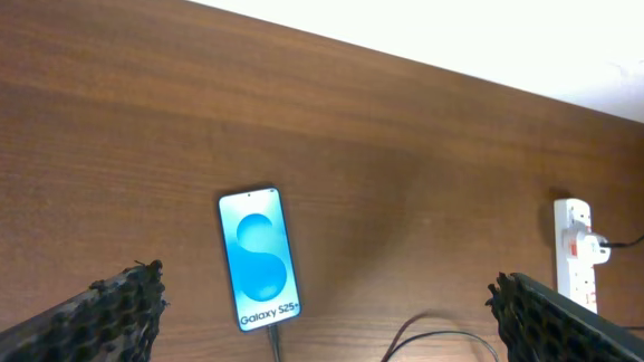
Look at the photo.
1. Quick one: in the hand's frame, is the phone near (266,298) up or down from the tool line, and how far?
10.2 inches down
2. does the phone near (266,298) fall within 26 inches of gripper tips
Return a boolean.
true
